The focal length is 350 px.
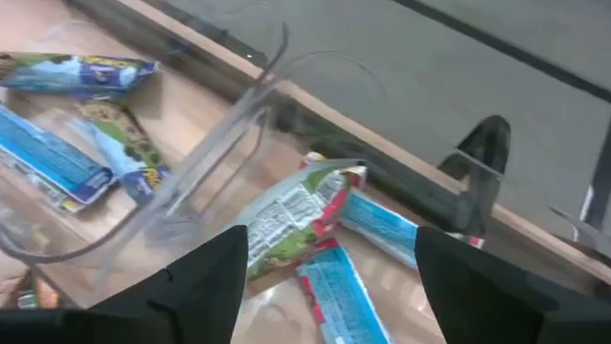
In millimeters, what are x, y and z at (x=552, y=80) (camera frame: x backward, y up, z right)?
(-1474, 385, 1045)

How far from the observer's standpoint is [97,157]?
0.25 metres

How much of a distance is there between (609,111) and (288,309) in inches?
69.37

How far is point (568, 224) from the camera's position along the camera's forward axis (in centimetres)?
24.7

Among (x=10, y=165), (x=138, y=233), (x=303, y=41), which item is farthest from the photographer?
(x=303, y=41)

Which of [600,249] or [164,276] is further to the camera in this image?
[600,249]

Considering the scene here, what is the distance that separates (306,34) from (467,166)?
1377 mm

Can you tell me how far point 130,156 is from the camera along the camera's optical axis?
0.23 metres

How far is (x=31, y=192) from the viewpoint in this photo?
0.24 metres

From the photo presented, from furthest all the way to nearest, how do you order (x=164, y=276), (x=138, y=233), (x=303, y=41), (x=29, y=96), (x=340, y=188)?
1. (x=303, y=41)
2. (x=29, y=96)
3. (x=340, y=188)
4. (x=138, y=233)
5. (x=164, y=276)

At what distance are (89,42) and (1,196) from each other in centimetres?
15.0

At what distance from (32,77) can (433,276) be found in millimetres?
308

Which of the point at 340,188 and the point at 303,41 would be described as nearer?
the point at 340,188

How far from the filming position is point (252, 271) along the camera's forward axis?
0.20 metres

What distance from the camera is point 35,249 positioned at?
223 millimetres

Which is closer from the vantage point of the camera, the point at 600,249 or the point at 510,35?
the point at 600,249

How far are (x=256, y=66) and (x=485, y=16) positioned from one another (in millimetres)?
1712

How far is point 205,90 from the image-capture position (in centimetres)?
29.2

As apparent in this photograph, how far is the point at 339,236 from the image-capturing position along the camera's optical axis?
9.59 inches

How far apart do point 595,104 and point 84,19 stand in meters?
1.79

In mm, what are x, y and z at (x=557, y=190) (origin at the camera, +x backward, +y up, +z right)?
(-1247, -68, 904)

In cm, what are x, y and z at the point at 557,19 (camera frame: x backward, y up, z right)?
(-164.4, 71.4, 118.2)

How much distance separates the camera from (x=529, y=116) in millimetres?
1380
